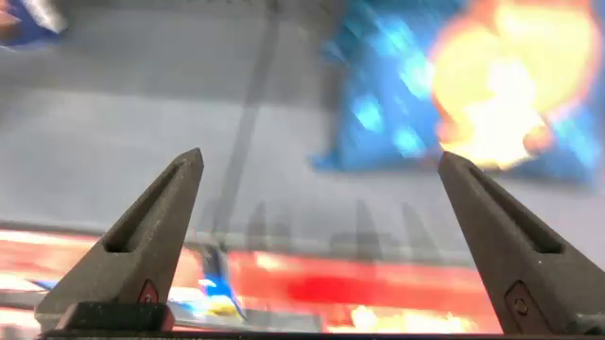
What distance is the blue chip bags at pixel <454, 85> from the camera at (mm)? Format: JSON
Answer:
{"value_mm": 194}
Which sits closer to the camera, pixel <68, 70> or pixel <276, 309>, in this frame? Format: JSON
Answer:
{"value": "pixel <276, 309>"}
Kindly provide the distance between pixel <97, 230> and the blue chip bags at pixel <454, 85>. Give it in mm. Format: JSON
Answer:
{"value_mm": 257}
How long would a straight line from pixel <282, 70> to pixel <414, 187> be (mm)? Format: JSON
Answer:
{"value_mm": 181}
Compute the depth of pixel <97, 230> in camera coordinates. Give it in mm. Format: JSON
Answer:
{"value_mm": 210}
